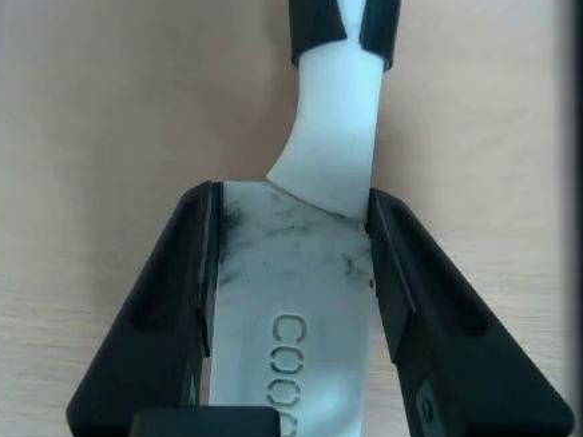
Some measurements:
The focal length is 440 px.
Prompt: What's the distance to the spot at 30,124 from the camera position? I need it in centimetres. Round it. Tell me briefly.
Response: The spot at 30,124 sits about 15 centimeters away.

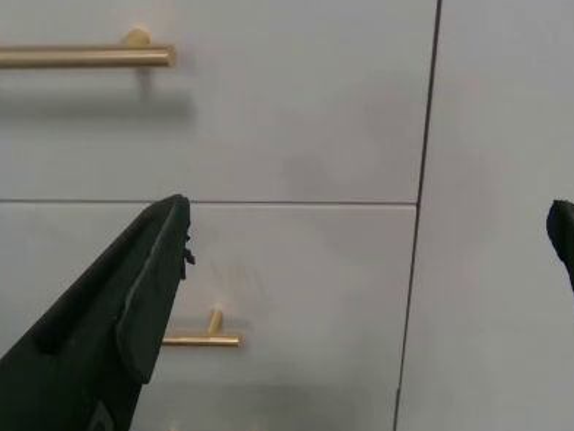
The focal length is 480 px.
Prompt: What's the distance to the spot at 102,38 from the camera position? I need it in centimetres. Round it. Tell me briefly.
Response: The spot at 102,38 sits about 28 centimeters away.

